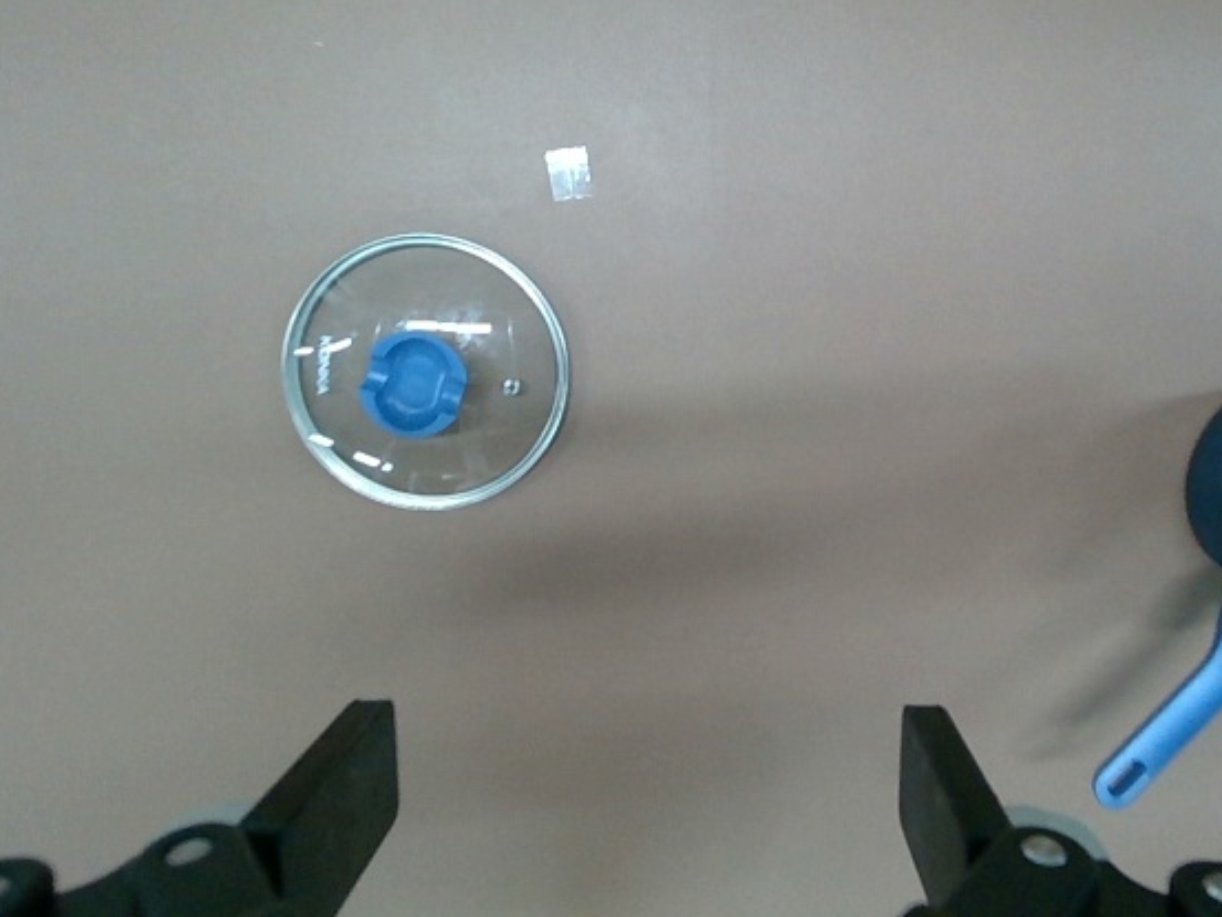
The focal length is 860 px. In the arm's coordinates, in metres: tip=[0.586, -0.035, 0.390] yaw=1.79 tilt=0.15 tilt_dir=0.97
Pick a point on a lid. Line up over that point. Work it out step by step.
Lid: at (423, 348)
Going straight down, the gripper lands at: (627, 376)
Offset right in the picture ≈ -0.120 m
Offset up in the picture ≈ 0.027 m
Picture right, in the arm's axes = (cos(yaw), sin(yaw)) = (cos(1.79), sin(1.79)) = (-0.217, 0.976)
Picture up, in the arm's axes = (-sin(yaw), cos(yaw)) = (-0.976, -0.217)
Move = offset right × picture right + offset up × picture up = -0.120 × (-0.217, 0.976) + 0.027 × (-0.976, -0.217) = (0.000, -0.123) m
Target = tip + move = (0.586, -0.035) + (0.000, -0.123) = (0.586, -0.158) m
Length of the move = √(0.000² + (-0.123)²) = 0.123 m
Lined up to begin with (within 0.02 m)? 0.123 ≥ 0.02, so no
